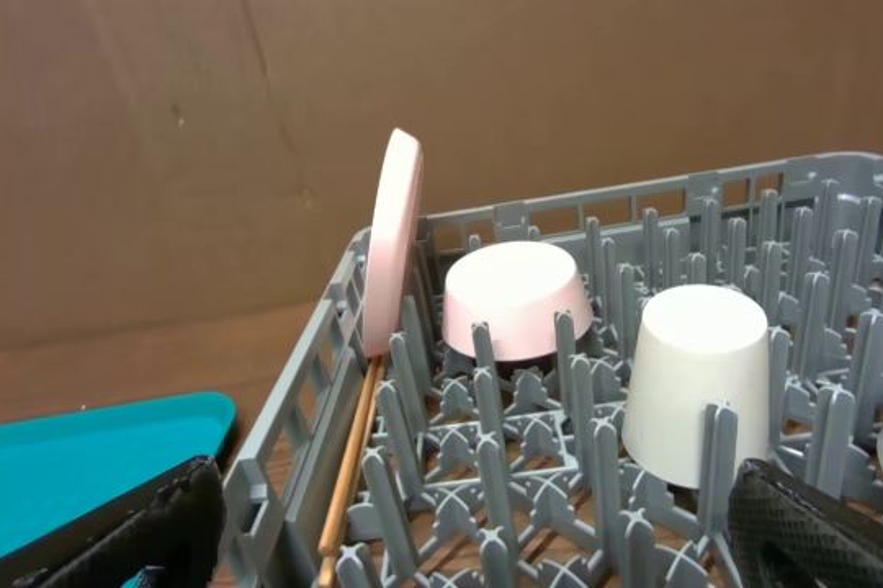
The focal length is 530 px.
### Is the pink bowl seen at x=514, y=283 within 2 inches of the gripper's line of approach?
no

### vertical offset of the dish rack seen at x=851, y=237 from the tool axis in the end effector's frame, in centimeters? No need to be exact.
6 centimeters down

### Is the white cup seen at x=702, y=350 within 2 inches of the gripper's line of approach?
no

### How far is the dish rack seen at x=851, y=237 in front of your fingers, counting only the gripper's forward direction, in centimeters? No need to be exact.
about 33 centimeters

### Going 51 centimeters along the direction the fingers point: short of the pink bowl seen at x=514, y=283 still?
no

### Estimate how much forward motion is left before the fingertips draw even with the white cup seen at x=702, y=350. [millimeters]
about 135 millimeters

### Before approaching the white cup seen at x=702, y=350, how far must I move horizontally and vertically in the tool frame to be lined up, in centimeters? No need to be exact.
10 centimeters to the right / 5 centimeters down

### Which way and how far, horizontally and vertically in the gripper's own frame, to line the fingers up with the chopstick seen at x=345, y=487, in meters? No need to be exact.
0.07 meters to the left / 0.16 meters down

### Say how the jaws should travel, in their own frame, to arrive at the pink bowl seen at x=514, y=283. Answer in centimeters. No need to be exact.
3 centimeters to the right / 8 centimeters down / 28 centimeters forward

